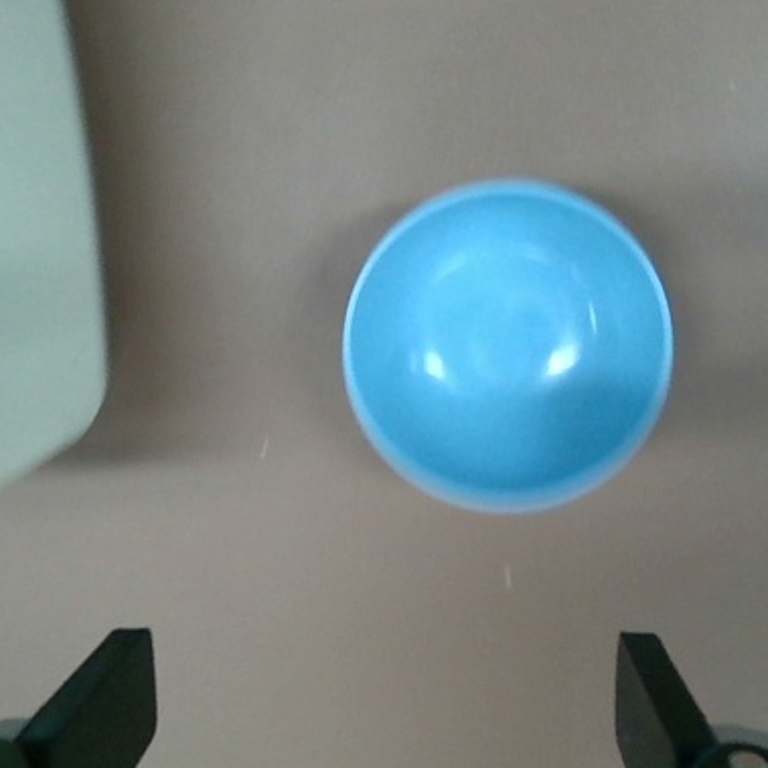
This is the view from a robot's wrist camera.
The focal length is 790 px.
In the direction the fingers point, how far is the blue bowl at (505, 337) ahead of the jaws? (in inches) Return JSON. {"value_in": 7.6}
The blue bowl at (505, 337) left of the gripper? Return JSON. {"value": false}
